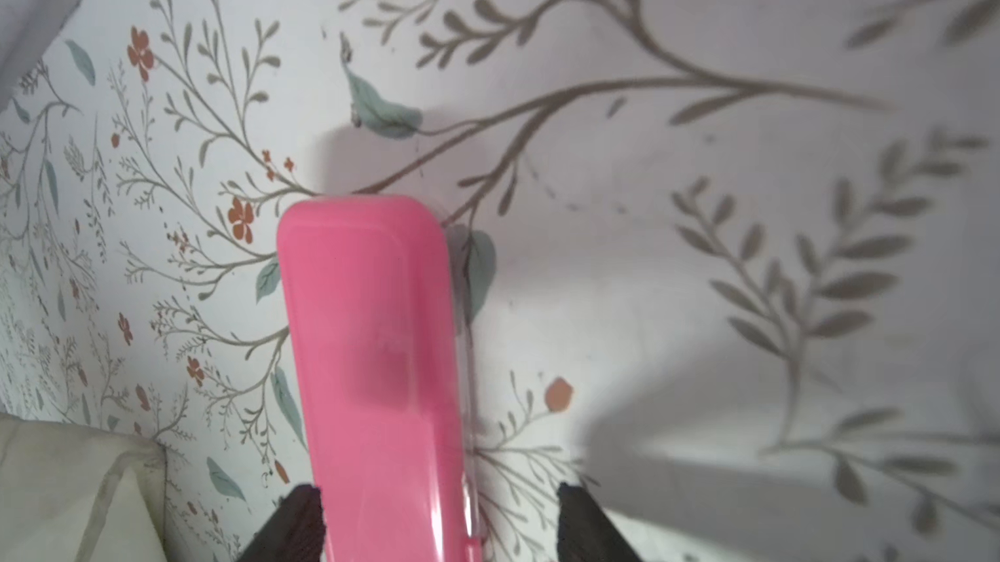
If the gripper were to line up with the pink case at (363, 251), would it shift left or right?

left

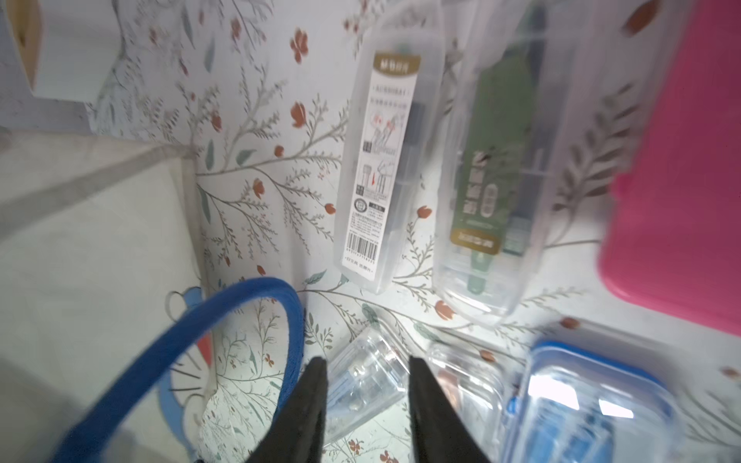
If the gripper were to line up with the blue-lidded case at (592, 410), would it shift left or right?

right

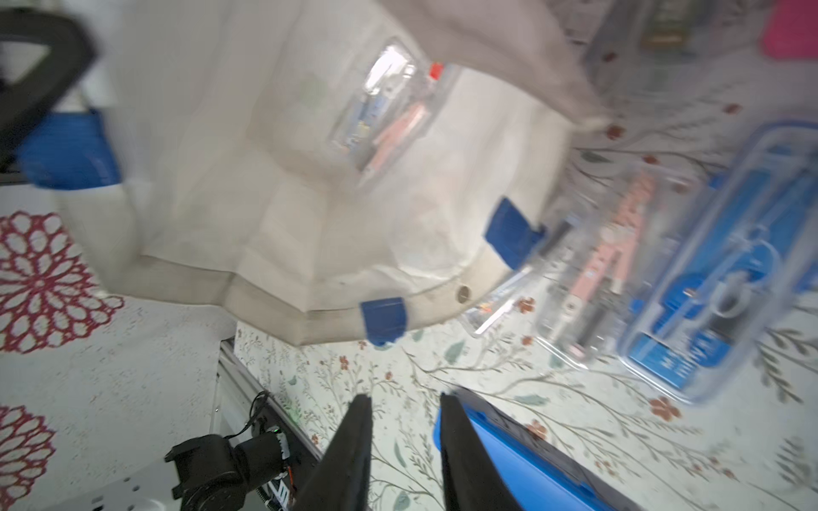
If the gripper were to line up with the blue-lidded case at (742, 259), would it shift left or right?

right

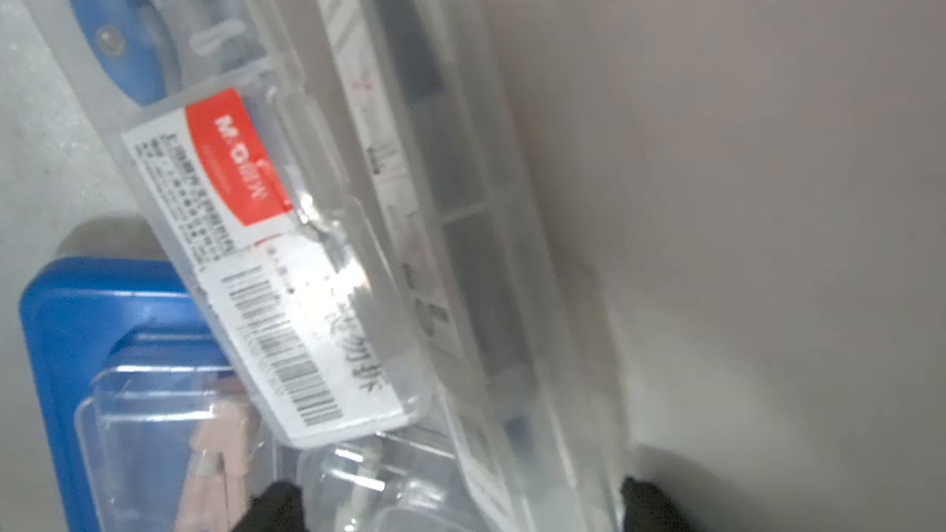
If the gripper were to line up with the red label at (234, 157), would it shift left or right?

left

